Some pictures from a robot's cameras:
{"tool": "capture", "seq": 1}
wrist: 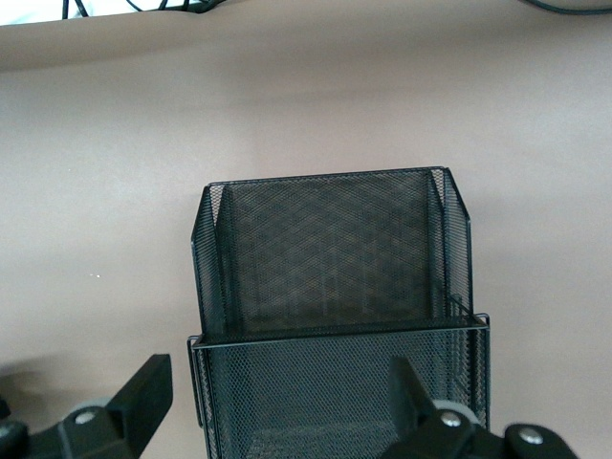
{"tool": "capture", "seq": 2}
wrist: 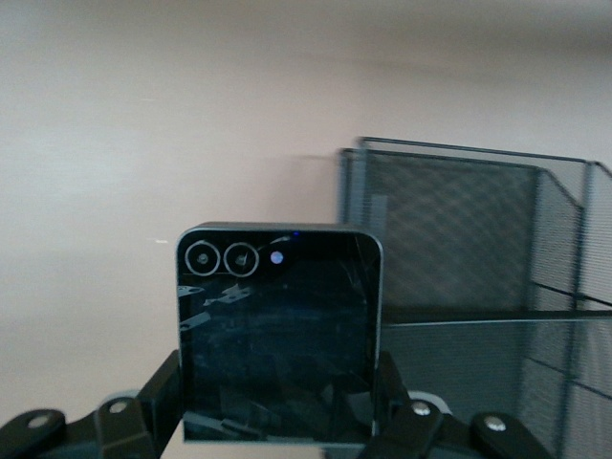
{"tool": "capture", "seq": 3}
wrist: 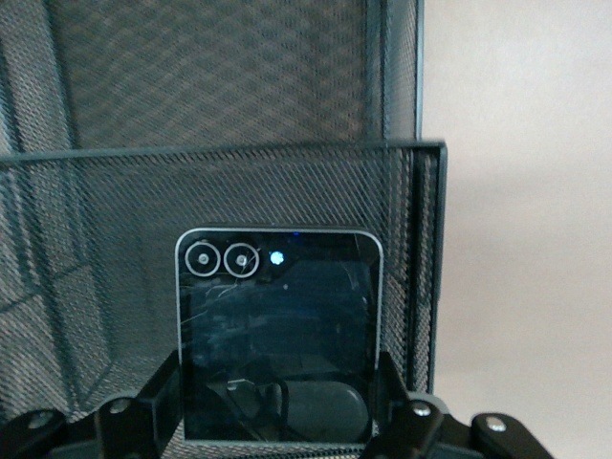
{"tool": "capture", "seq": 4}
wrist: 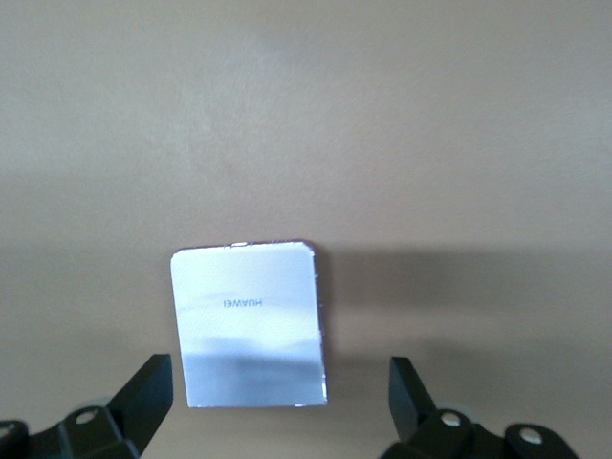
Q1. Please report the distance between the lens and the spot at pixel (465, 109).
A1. 18.5 cm

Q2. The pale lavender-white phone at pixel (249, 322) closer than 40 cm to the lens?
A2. yes

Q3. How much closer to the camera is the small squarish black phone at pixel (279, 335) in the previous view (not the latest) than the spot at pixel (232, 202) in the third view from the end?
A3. 23.3 cm

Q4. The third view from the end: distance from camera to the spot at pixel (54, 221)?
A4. 33.6 cm

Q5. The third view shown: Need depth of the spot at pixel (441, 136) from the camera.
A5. 31.0 cm

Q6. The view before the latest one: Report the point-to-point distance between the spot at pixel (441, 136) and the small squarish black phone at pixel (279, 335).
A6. 24.6 cm

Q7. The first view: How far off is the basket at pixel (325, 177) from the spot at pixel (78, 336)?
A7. 37.0 cm

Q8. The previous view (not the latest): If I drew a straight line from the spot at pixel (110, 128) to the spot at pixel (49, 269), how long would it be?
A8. 11.7 cm

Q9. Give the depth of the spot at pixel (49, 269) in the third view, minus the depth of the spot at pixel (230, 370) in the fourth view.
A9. 5.3 cm

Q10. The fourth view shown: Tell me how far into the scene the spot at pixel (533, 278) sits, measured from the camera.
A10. 18.8 cm

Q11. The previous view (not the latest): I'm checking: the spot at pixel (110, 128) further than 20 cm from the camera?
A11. yes

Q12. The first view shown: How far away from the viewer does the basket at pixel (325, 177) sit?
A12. 43.0 cm

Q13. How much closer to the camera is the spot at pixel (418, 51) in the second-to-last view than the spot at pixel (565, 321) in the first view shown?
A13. 26.8 cm

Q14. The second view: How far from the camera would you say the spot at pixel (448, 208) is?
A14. 40.3 cm

